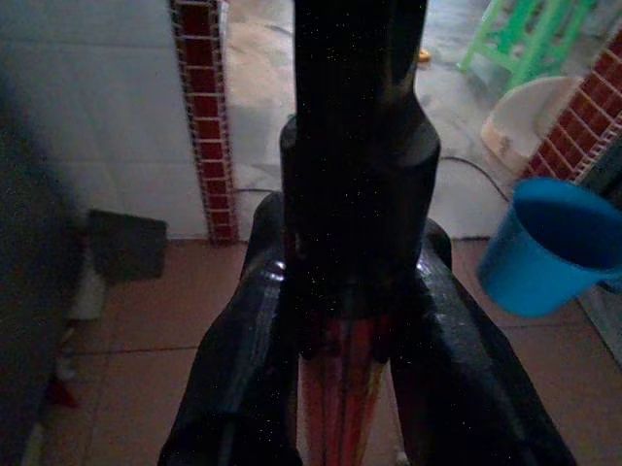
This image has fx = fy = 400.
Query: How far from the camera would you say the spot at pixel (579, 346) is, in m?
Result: 0.953
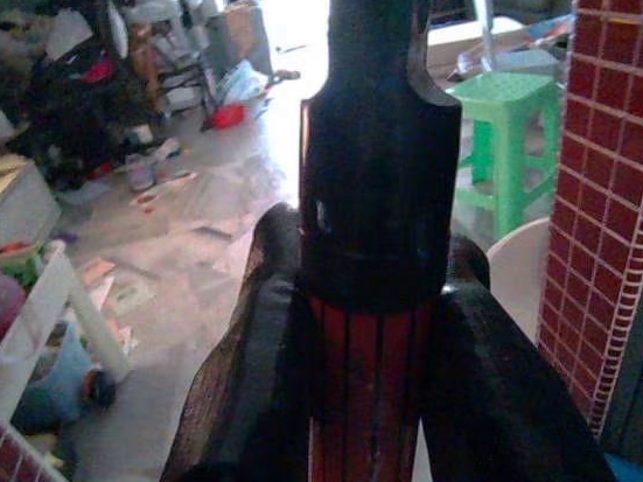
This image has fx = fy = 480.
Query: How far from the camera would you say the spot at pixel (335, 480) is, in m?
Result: 0.085
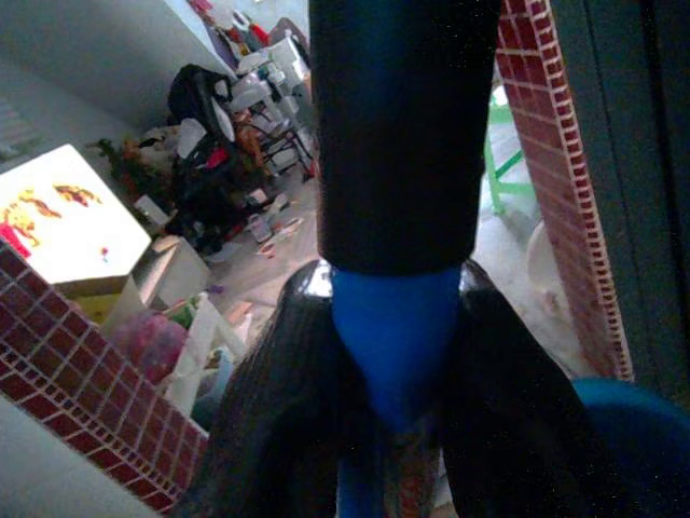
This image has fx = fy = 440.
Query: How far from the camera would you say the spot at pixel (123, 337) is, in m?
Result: 1.105
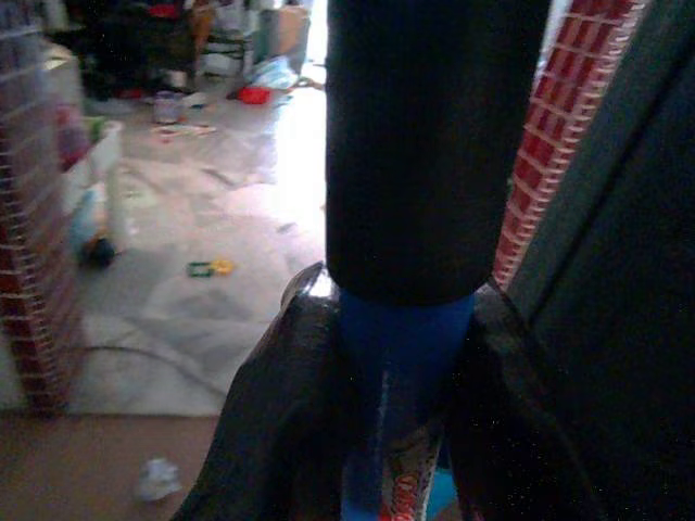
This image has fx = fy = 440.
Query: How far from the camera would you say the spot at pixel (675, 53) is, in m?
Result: 0.719
